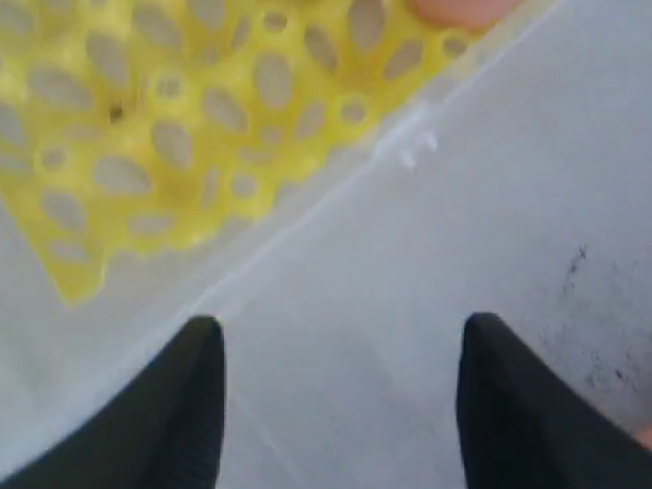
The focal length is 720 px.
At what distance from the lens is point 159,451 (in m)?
0.088

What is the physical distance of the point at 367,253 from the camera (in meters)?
0.296

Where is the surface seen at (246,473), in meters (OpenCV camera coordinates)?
(-0.029, 0.085, 0.280)

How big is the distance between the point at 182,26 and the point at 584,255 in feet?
0.641

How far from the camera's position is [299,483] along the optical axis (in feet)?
0.912

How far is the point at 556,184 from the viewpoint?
299 millimetres

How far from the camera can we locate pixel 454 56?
0.937ft

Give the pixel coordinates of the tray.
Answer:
[149,74]

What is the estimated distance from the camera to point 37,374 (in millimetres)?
291

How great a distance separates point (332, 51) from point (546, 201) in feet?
0.359

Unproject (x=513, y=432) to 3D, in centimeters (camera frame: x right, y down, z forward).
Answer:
(2.4, 2.4, 9.4)

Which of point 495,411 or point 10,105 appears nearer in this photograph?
point 495,411

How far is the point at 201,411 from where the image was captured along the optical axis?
0.356 feet

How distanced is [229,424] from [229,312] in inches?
1.66

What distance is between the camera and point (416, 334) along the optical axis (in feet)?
0.945

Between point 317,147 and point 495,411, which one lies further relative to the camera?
point 317,147

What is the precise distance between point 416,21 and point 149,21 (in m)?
0.116
